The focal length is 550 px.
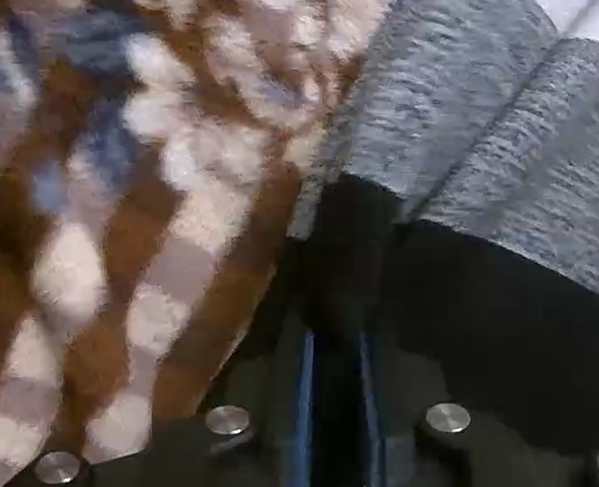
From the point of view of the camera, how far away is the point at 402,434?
0.077 meters

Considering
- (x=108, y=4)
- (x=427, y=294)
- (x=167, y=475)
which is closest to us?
(x=167, y=475)

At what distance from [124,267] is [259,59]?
2.18 inches

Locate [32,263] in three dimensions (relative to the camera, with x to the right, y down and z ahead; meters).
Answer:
(-0.056, 0.006, 0.107)

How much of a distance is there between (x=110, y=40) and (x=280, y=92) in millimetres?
41

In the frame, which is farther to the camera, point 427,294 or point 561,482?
point 427,294

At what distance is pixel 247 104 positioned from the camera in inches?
4.72

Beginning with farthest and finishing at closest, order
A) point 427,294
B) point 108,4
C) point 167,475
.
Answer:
point 427,294, point 108,4, point 167,475

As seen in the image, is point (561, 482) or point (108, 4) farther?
point (108, 4)

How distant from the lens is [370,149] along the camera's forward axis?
0.395ft

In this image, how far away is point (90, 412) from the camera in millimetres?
119

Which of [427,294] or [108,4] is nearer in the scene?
[108,4]

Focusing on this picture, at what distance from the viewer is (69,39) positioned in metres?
0.099

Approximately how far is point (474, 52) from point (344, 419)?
0.300 feet

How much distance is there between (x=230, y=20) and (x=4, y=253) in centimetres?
7.1

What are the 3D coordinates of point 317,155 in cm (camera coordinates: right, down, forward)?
(0.4, -2.0, 12.6)

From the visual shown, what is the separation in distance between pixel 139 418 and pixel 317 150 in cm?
7.7

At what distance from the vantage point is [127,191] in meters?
0.113

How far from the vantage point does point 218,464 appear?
7.3cm

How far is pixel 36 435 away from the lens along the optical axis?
11.5cm

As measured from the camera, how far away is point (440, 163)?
0.126m

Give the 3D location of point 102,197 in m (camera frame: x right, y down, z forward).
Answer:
(-0.042, -0.009, 0.111)

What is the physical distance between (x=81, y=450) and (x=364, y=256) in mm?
83
